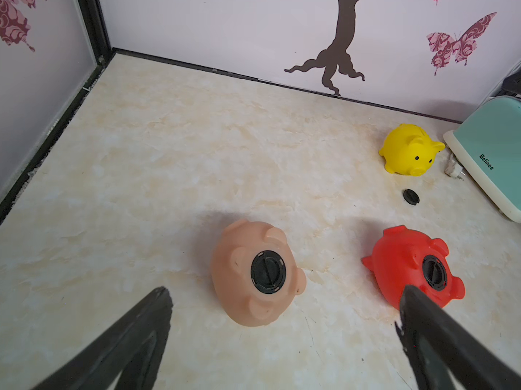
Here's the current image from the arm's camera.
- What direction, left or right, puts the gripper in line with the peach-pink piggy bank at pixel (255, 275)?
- left
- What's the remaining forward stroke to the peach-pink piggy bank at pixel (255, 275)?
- 0.129 m
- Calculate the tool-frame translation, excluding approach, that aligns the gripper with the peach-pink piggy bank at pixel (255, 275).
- left: 0.030 m, down: 0.141 m
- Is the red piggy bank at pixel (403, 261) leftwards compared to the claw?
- no
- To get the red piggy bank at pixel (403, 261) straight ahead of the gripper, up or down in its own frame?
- down
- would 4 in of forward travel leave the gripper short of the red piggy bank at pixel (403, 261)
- yes
